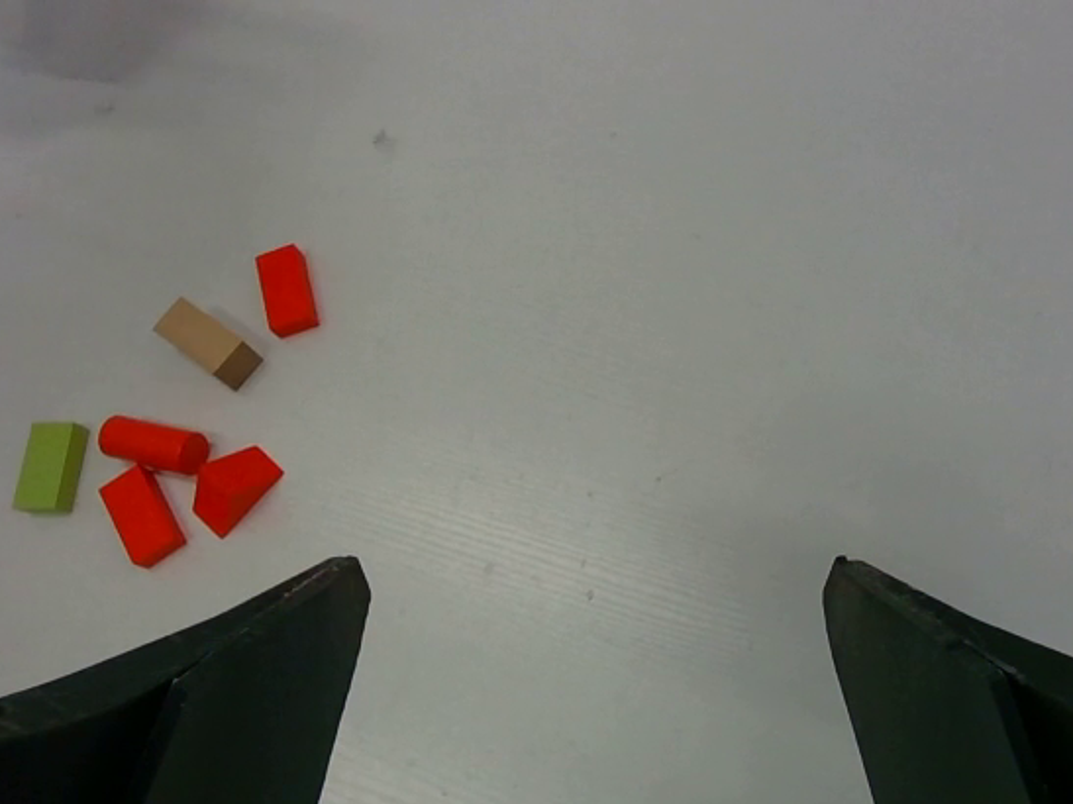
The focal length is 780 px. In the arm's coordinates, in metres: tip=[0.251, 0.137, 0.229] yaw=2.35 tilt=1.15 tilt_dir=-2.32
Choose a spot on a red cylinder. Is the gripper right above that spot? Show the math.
Red cylinder: pixel (155, 444)
Spot straight below the gripper: (641, 652)
Gap right in the picture ≈ -0.251 m
Gap up in the picture ≈ 0.105 m
Picture right, in the arm's axes = (cos(yaw), sin(yaw)) = (cos(2.35), sin(2.35)) = (-0.703, 0.711)
Picture up, in the arm's axes = (-sin(yaw), cos(yaw)) = (-0.711, -0.703)
Move = gap right · picture right + gap up · picture up = -0.251 · (-0.703, 0.711) + 0.105 · (-0.711, -0.703) = (0.102, -0.252) m
New position = tip + move = (0.251, 0.137) + (0.102, -0.252) = (0.353, -0.115) m
Length of the move = √(0.102² + (-0.252)²) = 0.272 m
Lined up (within 0.02 m)? 0.272 ≥ 0.02, so no
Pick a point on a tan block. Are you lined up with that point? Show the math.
Tan block: pixel (210, 344)
Spot straight below the gripper: (641, 652)
Gap right in the picture ≈ -0.227 m
Gap up in the picture ≈ 0.160 m
Picture right, in the arm's axes = (cos(yaw), sin(yaw)) = (cos(2.35), sin(2.35)) = (-0.703, 0.711)
Picture up, in the arm's axes = (-sin(yaw), cos(yaw)) = (-0.711, -0.703)
Move = gap right · picture right + gap up · picture up = -0.227 · (-0.703, 0.711) + 0.160 · (-0.711, -0.703) = (0.046, -0.274) m
New position = tip + move = (0.251, 0.137) + (0.046, -0.274) = (0.297, -0.137) m
Length of the move = √(0.046² + (-0.274)²) = 0.278 m
Lined up (within 0.02 m)? 0.278 ≥ 0.02, so no
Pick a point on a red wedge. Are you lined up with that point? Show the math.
Red wedge: pixel (236, 489)
Spot straight below the gripper: (641, 652)
Gap right in the picture ≈ -0.205 m
Gap up in the picture ≈ 0.080 m
Picture right, in the arm's axes = (cos(yaw), sin(yaw)) = (cos(2.35), sin(2.35)) = (-0.703, 0.711)
Picture up, in the arm's axes = (-sin(yaw), cos(yaw)) = (-0.711, -0.703)
Move = gap right · picture right + gap up · picture up = -0.205 · (-0.703, 0.711) + 0.080 · (-0.711, -0.703) = (0.087, -0.202) m
New position = tip + move = (0.251, 0.137) + (0.087, -0.202) = (0.338, -0.065) m
Length of the move = √(0.087² + (-0.202)²) = 0.220 m
Lined up (within 0.02 m)? 0.220 ≥ 0.02, so no
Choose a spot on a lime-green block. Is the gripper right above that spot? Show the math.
Lime-green block: pixel (53, 469)
Spot straight below the gripper: (641, 652)
Gap right in the picture ≈ -0.316 m
Gap up in the picture ≈ 0.096 m
Picture right, in the arm's axes = (cos(yaw), sin(yaw)) = (cos(2.35), sin(2.35)) = (-0.703, 0.711)
Picture up, in the arm's axes = (-sin(yaw), cos(yaw)) = (-0.711, -0.703)
Move = gap right · picture right + gap up · picture up = -0.316 · (-0.703, 0.711) + 0.096 · (-0.711, -0.703) = (0.154, -0.292) m
New position = tip + move = (0.251, 0.137) + (0.154, -0.292) = (0.405, -0.155) m
Length of the move = √(0.154² + (-0.292)²) = 0.330 m
Lined up (within 0.02 m)? 0.330 ≥ 0.02, so no
